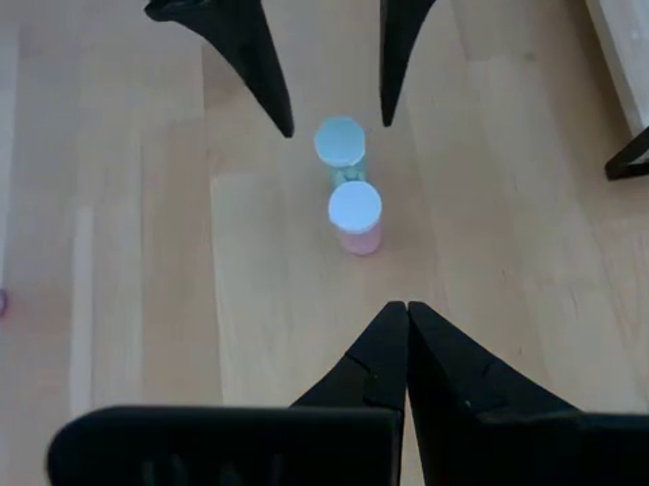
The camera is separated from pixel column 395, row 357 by 73 millimeters.
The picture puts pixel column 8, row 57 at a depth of 359 millimeters.
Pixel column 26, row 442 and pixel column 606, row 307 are 353 millimeters apart.
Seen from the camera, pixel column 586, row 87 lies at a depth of 282 millimeters.
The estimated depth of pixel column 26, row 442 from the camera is 273 millimeters.
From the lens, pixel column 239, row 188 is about 299 millimeters away.
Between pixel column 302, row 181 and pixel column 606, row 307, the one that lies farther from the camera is pixel column 302, row 181.
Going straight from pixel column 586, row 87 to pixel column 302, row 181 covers 204 millimeters.
